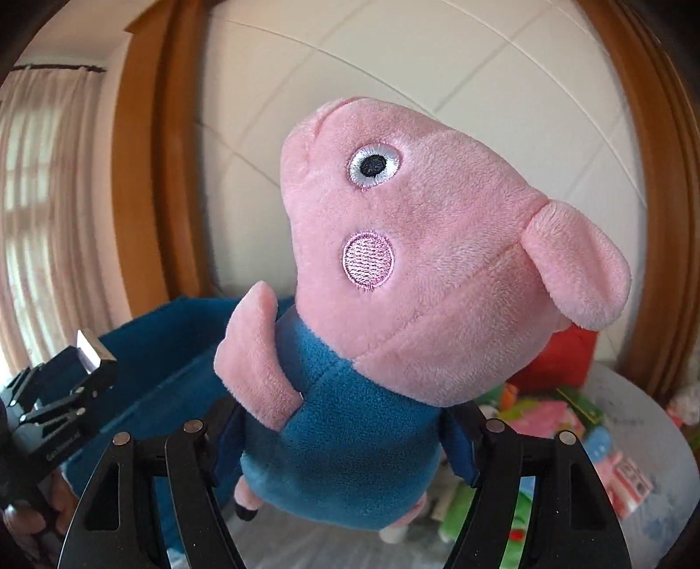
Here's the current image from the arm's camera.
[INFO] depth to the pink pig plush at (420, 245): 2.7 in
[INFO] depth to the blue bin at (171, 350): 24.4 in
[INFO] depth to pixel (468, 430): 3.0 in
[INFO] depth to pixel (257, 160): 27.1 in
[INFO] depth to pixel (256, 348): 3.2 in
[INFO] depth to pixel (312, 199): 3.1 in
